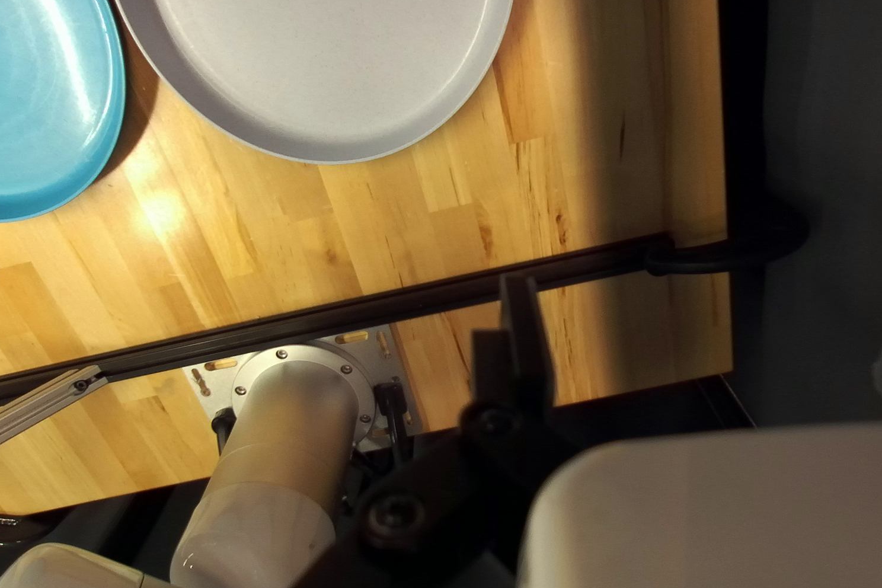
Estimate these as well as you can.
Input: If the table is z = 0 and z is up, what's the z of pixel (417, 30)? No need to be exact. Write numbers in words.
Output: Zero centimetres.
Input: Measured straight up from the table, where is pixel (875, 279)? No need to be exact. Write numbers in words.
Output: Five centimetres.
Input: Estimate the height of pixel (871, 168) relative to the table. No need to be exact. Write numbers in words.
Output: Four centimetres.
